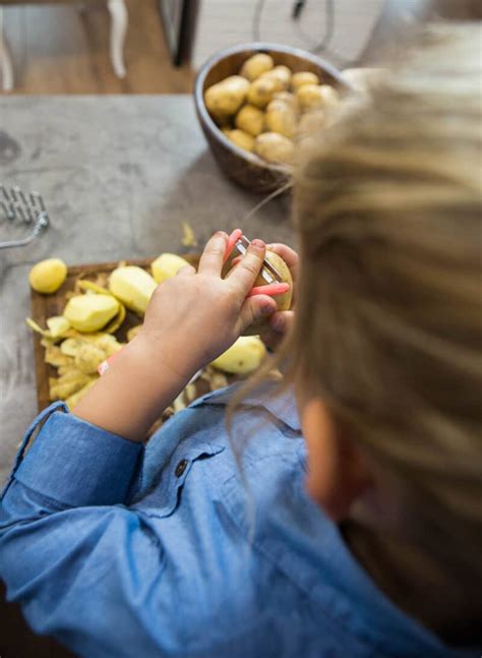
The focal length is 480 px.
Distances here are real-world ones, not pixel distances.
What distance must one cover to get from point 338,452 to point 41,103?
0.87 m

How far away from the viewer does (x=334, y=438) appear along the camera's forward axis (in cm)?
25

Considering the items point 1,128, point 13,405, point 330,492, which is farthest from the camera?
point 1,128

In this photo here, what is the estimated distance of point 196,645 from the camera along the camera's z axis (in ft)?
1.07

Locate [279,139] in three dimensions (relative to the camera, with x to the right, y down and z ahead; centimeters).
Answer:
(6, -29, 75)

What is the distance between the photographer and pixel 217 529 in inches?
14.6

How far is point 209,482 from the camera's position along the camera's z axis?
1.35 feet

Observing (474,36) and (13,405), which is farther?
(13,405)

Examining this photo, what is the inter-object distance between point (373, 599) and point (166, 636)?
0.15 meters

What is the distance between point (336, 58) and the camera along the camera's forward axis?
169 cm

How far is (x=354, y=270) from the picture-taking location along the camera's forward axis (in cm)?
21

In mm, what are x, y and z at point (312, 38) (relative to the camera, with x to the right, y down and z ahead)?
(242, -982, 1615)

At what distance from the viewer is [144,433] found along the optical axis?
0.46m

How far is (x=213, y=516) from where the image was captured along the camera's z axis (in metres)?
0.38

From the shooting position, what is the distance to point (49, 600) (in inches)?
14.8

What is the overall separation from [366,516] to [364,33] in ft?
5.95

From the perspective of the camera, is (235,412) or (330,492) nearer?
(330,492)

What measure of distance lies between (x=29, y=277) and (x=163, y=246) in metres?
0.21

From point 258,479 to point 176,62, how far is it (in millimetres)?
1513

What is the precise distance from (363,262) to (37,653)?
2.13ft

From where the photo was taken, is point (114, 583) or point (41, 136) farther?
point (41, 136)

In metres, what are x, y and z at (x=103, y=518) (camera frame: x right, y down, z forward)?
(-0.12, 0.16, 0.40)

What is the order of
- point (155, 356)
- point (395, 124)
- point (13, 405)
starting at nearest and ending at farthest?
point (395, 124) → point (155, 356) → point (13, 405)
